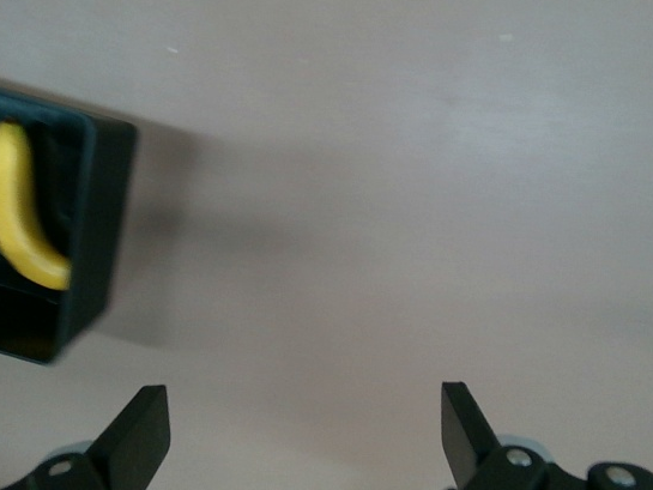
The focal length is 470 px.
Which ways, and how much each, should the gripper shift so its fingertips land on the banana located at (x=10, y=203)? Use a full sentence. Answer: The hand-frame displacement from the fingertips to the banana located at (x=10, y=203) is 31.6 cm left, 4.5 cm up and 31.1 cm forward.
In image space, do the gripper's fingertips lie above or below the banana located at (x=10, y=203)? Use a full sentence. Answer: In the photo, the gripper's fingertips are below the banana located at (x=10, y=203).
